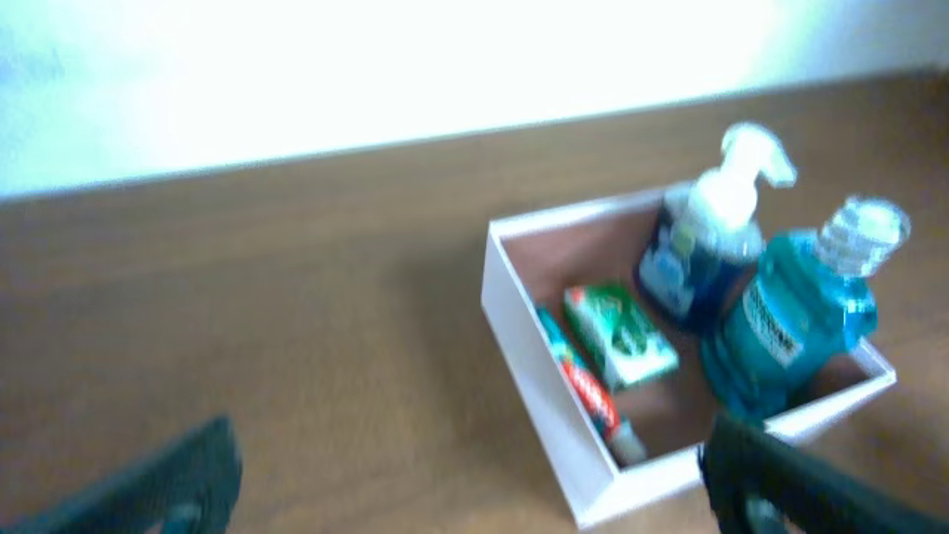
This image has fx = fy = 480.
To have a horizontal scan of the image reach the toothpaste tube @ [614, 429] before the blue mouthwash bottle @ [802, 316], should it begin at the right or left edge?
Left.
Which half of the frame is the worse place to drop a tool that must not touch the blue mouthwash bottle @ [802, 316], right or left?
Right.
Which side border of the image, left or right, has more space between it and the green soap pack?
Left.
